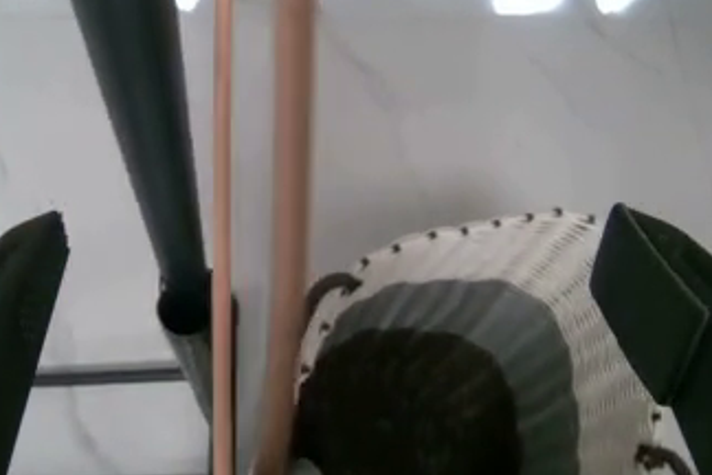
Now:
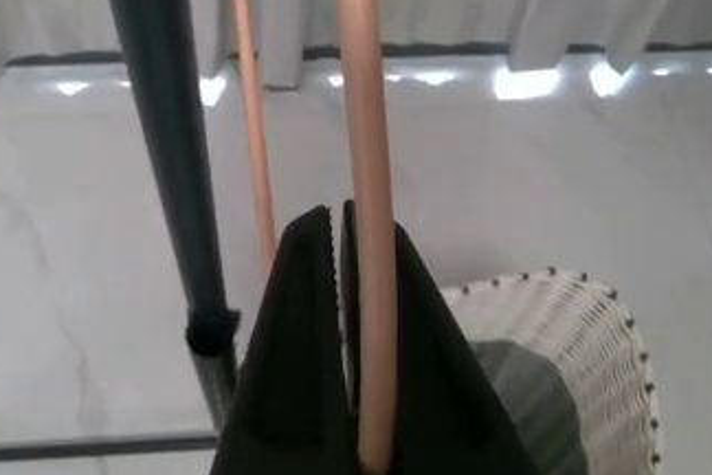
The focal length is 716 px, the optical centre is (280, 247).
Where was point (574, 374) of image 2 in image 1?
[570, 319]
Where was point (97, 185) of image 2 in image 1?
[63, 95]
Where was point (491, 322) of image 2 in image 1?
[486, 261]
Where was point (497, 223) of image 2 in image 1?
[490, 148]
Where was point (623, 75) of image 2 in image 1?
out of view
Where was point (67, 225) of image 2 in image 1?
[29, 138]
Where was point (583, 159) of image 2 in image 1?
[583, 82]
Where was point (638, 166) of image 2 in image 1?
[639, 91]
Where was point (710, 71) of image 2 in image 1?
out of view
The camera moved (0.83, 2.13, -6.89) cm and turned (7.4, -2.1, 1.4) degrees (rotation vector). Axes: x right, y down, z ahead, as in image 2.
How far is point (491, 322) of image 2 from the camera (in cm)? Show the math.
In image 1: (486, 261)
Lens distortion: small
Without the rotation = (486, 261) rotated by (-7.4, 2.1, -1.4) degrees = (519, 349)
Disparity in x = 519 - 491 = 28 px
Pixels from centre = 519 - 280 = 239 px
Depth = (focal length * move right - pixels from centre * move ahead) / disparity = (716 * 0.83 - 239 * (-6.89)) / 28 = (594.28 - (-1646.71)) / 28 = 2240.99 / 28 = 80.0 cm
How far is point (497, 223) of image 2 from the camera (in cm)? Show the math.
In image 1: (490, 148)
Lens distortion: small
Without the rotation = (490, 148) rotated by (-7.4, 2.1, -1.4) degrees = (515, 235)
Disparity in x = 515 - 497 = 18 px
Pixels from centre = 515 - 280 = 235 px
Depth = (focal length * move right - pixels from centre * move ahead) / disparity = (716 * 0.83 - 235 * (-6.89)) / 18 = (594.28 - (-1619.15)) / 18 = 2213.43 / 18 = 123.0 cm
